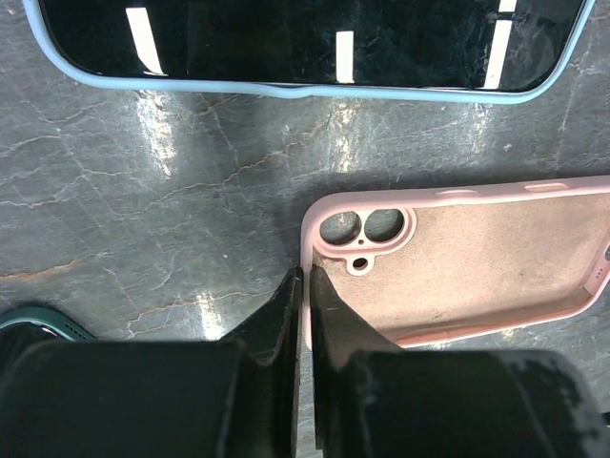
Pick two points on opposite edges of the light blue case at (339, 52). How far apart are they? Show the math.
Real size ≈ 15.0 cm
Edge pixels: (42, 52), (572, 52)
Apparent size = 572 - 42 = 530 px
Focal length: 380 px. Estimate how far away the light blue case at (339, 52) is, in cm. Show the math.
Depth = focal length · real size / apparent size = 380 · 15.0 / 530 = 10.8 cm
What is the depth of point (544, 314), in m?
0.192
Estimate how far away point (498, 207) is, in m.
0.153
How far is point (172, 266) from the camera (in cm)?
14.5
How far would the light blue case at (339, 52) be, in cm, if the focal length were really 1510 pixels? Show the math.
Depth = focal length · real size / apparent size = 1510 · 15.0 / 530 = 42.7 cm
